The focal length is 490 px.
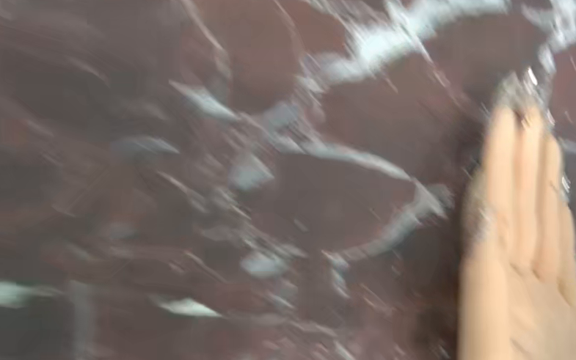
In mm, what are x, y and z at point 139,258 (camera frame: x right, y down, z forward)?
(-45, 25, 179)

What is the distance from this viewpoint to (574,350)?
0.175m

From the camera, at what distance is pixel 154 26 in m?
0.199

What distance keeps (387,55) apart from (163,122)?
0.093 meters

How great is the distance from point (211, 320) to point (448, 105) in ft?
0.433

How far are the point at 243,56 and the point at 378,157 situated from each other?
60 millimetres

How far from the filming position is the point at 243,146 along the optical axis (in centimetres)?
19.5

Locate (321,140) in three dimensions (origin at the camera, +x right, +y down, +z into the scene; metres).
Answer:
(0.015, -0.014, 0.203)

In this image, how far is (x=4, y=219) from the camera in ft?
0.571

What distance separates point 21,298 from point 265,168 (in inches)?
3.22

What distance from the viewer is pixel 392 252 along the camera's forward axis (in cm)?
19.8

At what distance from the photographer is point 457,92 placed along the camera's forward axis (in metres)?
0.224

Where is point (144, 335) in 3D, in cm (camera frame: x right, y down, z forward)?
(-4.4, 4.8, 17.3)

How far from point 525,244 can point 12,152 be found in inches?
6.87

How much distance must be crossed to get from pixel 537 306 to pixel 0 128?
185 millimetres

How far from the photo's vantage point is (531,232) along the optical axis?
18.8cm

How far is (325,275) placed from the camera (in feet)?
0.625

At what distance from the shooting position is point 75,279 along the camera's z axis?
0.173m
